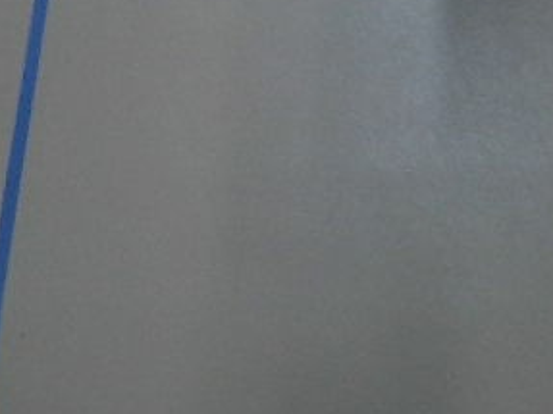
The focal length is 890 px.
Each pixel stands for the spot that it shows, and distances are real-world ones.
How far is it from the point at 133,128 over to the point at 141,135?
Best guess: 8 millimetres.
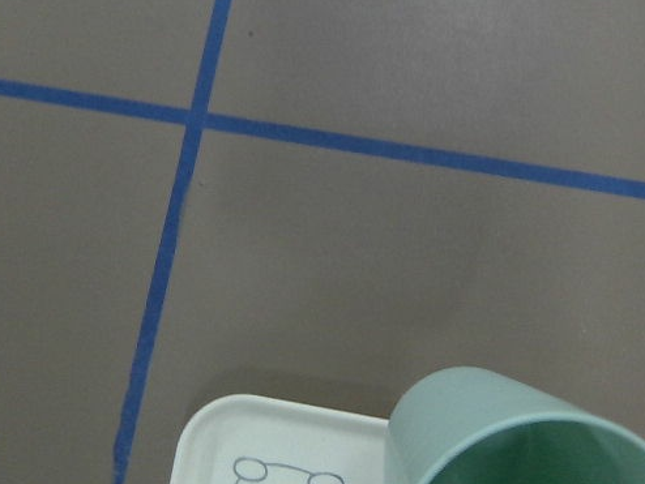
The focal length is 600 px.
How far is it from the point at 444,153 over to the point at 571,24?
Best guess: 111 millimetres.
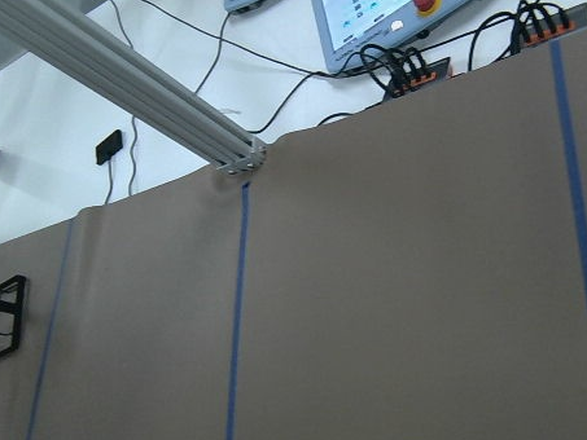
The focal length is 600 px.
How far is it from the point at 320,369 over to the point at 227,64?
Best guess: 689 millimetres.
